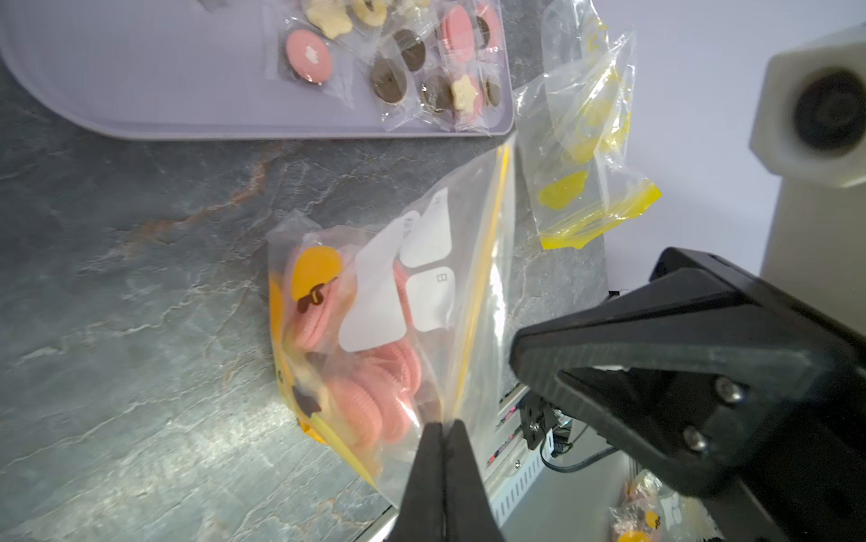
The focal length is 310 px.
The side-to-side move that centers the gripper on the ziploc bag near 573,115 is 0.161 m right.
I can touch the lilac plastic tray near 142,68 with my fingertips by moving 0.152 m left, 0.102 m up and 0.121 m forward.
The axial distance from the jaws to the ziploc bag near 573,115 is 0.333 m.
